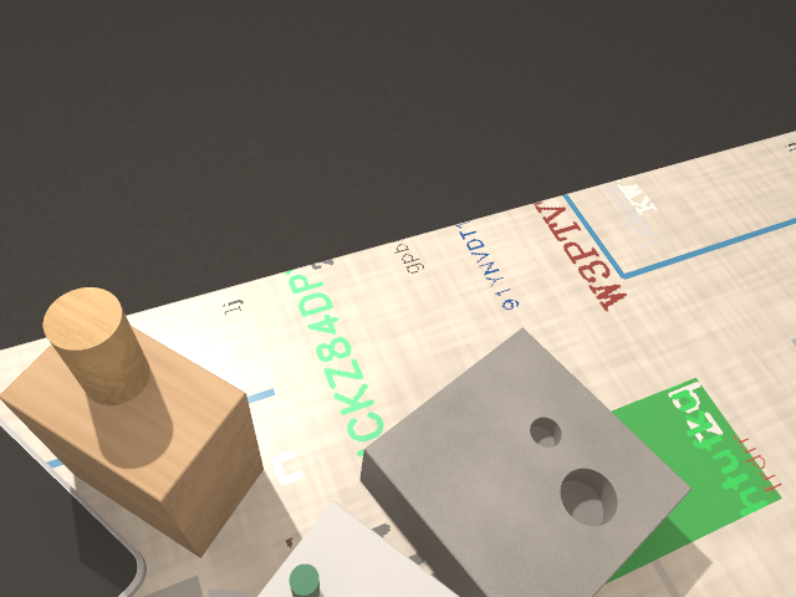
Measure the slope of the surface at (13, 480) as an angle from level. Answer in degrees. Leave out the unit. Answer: 0
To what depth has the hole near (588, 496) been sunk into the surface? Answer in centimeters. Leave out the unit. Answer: 1.6
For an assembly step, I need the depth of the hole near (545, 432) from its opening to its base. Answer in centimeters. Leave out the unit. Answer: 1.0
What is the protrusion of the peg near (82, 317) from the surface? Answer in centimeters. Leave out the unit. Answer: 3.7
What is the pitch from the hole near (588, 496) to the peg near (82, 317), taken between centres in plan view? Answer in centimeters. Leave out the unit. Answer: 17.5
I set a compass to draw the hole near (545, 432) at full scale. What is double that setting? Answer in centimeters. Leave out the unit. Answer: 1.3
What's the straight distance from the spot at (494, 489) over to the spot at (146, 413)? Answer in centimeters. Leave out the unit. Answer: 13.0
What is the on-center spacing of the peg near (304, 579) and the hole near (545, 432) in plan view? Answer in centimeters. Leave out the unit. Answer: 11.3
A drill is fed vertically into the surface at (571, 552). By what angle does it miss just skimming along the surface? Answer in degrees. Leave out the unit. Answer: 90
